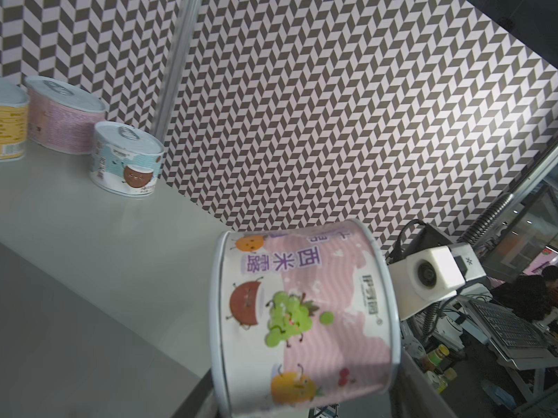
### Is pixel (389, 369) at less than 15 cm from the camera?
yes

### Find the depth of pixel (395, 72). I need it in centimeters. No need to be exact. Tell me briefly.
Somewhere near 62 cm.

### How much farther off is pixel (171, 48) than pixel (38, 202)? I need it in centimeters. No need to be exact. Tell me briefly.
I'd say 47 cm.

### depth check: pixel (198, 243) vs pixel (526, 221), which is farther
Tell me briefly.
My answer is pixel (526, 221).

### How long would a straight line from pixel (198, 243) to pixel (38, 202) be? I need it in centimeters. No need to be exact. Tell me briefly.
I'd say 16 cm.

